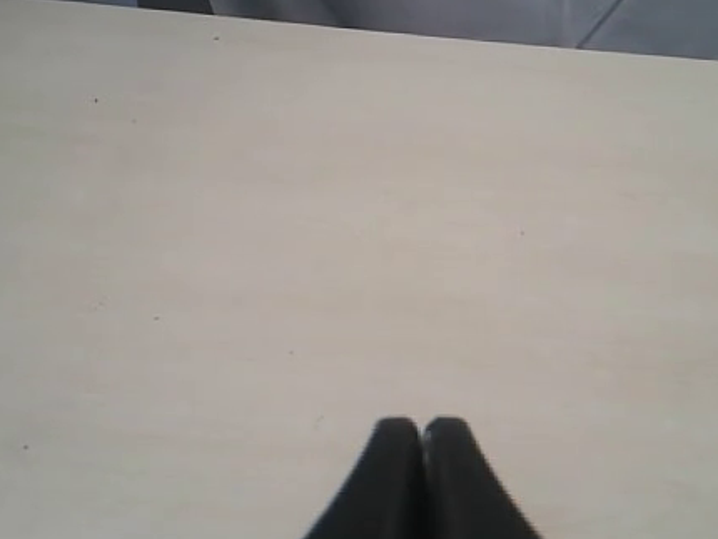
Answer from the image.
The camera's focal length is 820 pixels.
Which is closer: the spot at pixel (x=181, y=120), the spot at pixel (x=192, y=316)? The spot at pixel (x=192, y=316).
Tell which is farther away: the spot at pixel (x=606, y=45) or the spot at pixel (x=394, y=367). The spot at pixel (x=606, y=45).
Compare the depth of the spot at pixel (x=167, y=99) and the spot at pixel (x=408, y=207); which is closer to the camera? The spot at pixel (x=408, y=207).
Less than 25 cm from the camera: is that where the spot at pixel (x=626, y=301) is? No.
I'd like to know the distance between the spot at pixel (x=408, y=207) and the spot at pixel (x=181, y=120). ~16.5 cm.
